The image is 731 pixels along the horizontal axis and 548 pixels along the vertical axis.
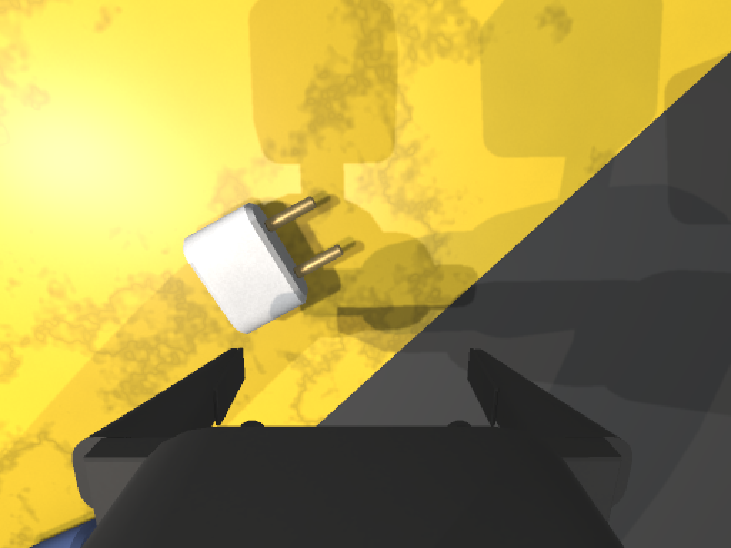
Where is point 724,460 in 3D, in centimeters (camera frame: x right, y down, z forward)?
(18.1, 9.4, 20.5)

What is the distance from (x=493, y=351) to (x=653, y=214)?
0.277 ft

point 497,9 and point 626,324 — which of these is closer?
point 497,9

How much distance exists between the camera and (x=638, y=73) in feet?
0.48

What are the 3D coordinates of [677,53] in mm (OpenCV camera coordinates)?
(112, -79, 146)

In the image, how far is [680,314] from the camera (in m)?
0.18

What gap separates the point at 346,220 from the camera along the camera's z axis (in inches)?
5.93

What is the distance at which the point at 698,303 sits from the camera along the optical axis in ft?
0.58

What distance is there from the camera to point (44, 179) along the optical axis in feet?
0.45

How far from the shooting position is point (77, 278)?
0.15 metres

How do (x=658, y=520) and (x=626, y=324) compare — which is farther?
(x=658, y=520)

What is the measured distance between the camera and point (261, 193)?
0.14 meters

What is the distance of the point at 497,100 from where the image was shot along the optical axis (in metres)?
0.14

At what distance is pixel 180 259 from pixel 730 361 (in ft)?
0.80

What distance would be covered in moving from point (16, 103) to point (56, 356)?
0.291 ft

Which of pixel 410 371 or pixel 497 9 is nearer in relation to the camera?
pixel 497 9

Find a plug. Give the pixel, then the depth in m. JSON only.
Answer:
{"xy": [253, 264], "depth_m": 0.131}
